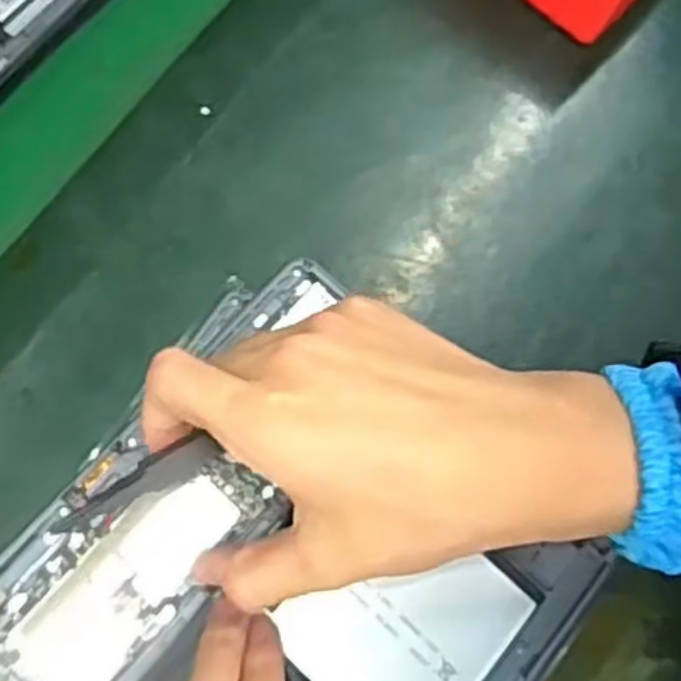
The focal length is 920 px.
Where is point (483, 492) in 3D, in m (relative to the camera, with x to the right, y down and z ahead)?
(0.042, 0.044, 0.284)

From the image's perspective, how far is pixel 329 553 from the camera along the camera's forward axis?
0.303 m

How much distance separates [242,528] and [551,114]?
28.1cm

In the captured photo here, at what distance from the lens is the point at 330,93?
18.77 inches

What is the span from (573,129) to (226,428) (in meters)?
0.288

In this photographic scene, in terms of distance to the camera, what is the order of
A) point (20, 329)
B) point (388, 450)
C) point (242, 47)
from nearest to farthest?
1. point (388, 450)
2. point (20, 329)
3. point (242, 47)

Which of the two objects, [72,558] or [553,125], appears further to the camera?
[553,125]

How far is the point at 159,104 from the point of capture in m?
0.465

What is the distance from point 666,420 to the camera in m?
0.298

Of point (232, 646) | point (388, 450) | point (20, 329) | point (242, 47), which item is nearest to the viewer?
point (388, 450)

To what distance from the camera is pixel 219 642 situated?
311 millimetres

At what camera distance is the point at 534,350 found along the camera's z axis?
0.457m

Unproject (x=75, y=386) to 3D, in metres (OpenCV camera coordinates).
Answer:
(-0.123, 0.020, 0.422)

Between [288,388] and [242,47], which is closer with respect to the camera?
[288,388]

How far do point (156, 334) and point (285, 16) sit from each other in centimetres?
19.0

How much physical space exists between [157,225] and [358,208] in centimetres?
10.1

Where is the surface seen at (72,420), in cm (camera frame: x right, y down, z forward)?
(-12.3, 3.5, 41.9)

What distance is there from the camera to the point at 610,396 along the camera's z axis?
30.7 centimetres

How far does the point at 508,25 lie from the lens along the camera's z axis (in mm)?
503

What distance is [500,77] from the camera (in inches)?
19.28

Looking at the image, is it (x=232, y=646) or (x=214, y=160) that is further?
(x=214, y=160)

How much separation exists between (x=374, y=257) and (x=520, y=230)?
0.078 m

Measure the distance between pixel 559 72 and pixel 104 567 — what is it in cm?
34.9
